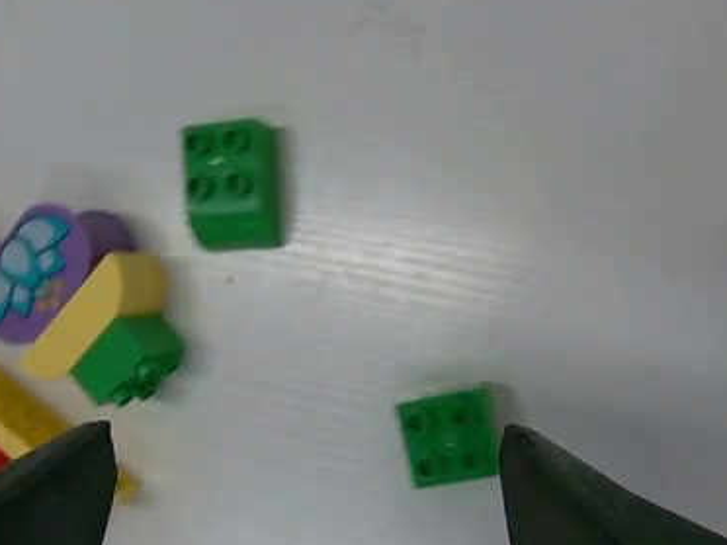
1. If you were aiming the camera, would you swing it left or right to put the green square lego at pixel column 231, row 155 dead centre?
left
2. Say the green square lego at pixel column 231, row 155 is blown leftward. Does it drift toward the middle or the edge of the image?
the edge
